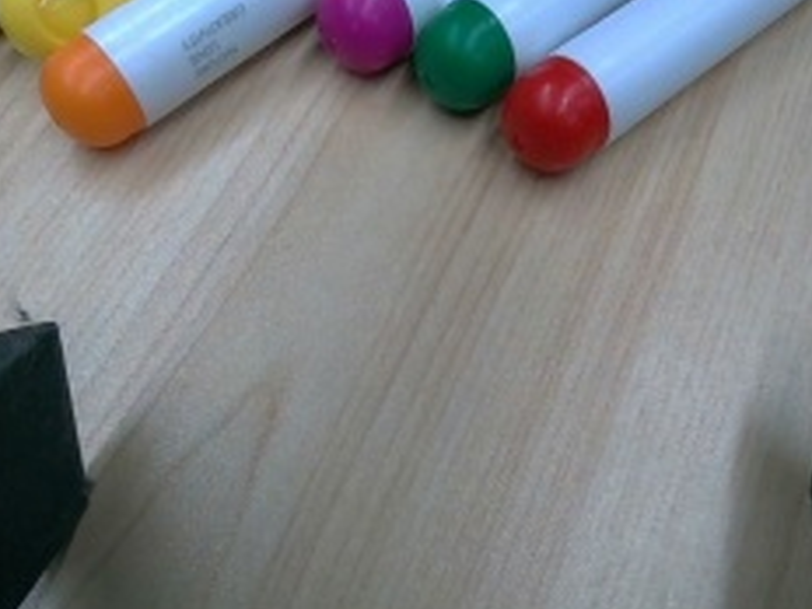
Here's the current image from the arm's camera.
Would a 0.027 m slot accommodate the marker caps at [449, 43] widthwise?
yes
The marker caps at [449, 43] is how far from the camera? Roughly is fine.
11 cm
